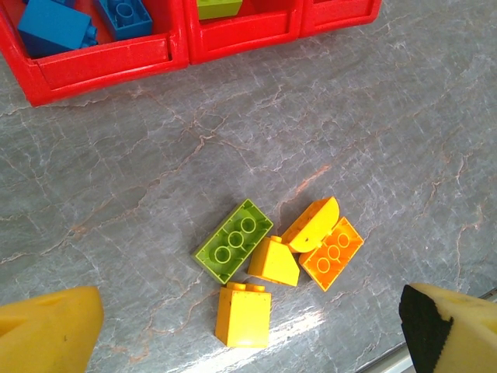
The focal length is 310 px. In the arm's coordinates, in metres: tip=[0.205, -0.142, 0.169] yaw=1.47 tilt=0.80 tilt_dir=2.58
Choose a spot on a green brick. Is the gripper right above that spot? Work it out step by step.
Green brick: pixel (221, 254)
Where the gripper would land: (166, 279)
Offset right in the image ≈ 0.040 m
Offset up in the image ≈ 0.019 m
Image right, in the arm's axes = (cos(yaw), sin(yaw)) = (cos(1.47), sin(1.47)) = (0.101, 0.995)
Image up, in the arm's axes = (-sin(yaw), cos(yaw)) = (-0.995, 0.101)
Move = offset right × image right + offset up × image up = 0.040 × (0.101, 0.995) + 0.019 × (-0.995, 0.101) = (-0.015, 0.042) m
New position = tip + move = (0.205, -0.142) + (-0.015, 0.042) = (0.190, -0.100) m
Length of the move = √((-0.015)² + 0.042²) = 0.045 m
Lined up (within 0.02 m)? 0.045 ≥ 0.02, so no
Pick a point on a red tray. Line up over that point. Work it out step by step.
Red tray: pixel (323, 15)
Where the gripper would land: (166, 279)
Offset right in the image ≈ 0.133 m
Offset up in the image ≈ 0.250 m
Image right, in the arm's axes = (cos(yaw), sin(yaw)) = (cos(1.47), sin(1.47)) = (0.101, 0.995)
Image up, in the arm's axes = (-sin(yaw), cos(yaw)) = (-0.995, 0.101)
Move = offset right × image right + offset up × image up = 0.133 × (0.101, 0.995) + 0.250 × (-0.995, 0.101) = (-0.235, 0.158) m
New position = tip + move = (0.205, -0.142) + (-0.235, 0.158) = (-0.030, 0.016) m
Length of the move = √((-0.235)² + 0.158²) = 0.283 m
Lined up to begin with (within 0.02 m)? 0.283 ≥ 0.02, so no
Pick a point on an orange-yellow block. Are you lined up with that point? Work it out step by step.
Orange-yellow block: pixel (323, 263)
Where the gripper would land: (166, 279)
Offset right in the image ≈ 0.133 m
Offset up in the image ≈ 0.010 m
Image right, in the arm's axes = (cos(yaw), sin(yaw)) = (cos(1.47), sin(1.47)) = (0.101, 0.995)
Image up, in the arm's axes = (-sin(yaw), cos(yaw)) = (-0.995, 0.101)
Move = offset right × image right + offset up × image up = 0.133 × (0.101, 0.995) + 0.010 × (-0.995, 0.101) = (0.003, 0.133) m
New position = tip + move = (0.205, -0.142) + (0.003, 0.133) = (0.208, -0.009) m
Length of the move = √(0.003² + 0.133²) = 0.133 m
Lined up (within 0.02 m)? 0.133 ≥ 0.02, so no
